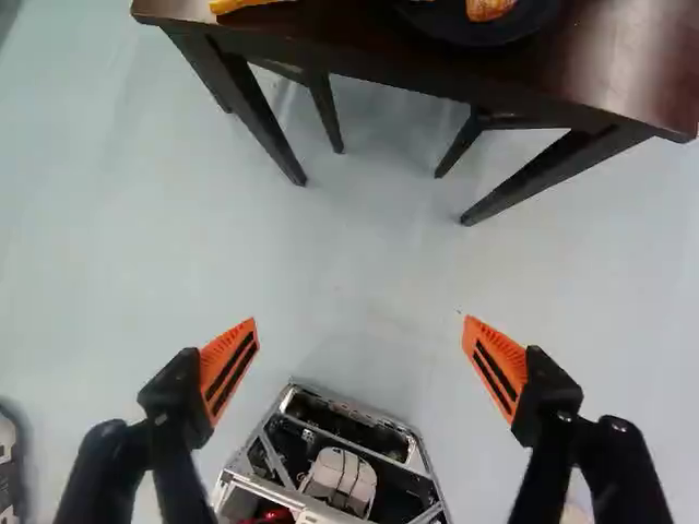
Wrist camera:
<question>Distance of the table @ (623, 66) relative to the spot at (352, 69)? Answer in centimeters. Answer in JSON.</question>
<answer>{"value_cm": 36.6}</answer>
<question>Can you tell me which is farther away, the spot at (132, 278) or the table @ (623, 66)? Answer in JSON.</question>
<answer>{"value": "spot at (132, 278)"}</answer>
<question>depth of the spot at (177, 228)
Answer in centimeters. Answer in JSON.</question>
<answer>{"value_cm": 106.4}</answer>
<question>how far past the spot at (352, 69) is the spot at (236, 186), depth-wise
Answer in centimeters. Answer in JSON.</question>
<answer>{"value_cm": 68.2}</answer>
<question>distance the spot at (177, 228) and the spot at (629, 259)
Answer in centimeters. Answer in JSON.</question>
<answer>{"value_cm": 183.2}</answer>
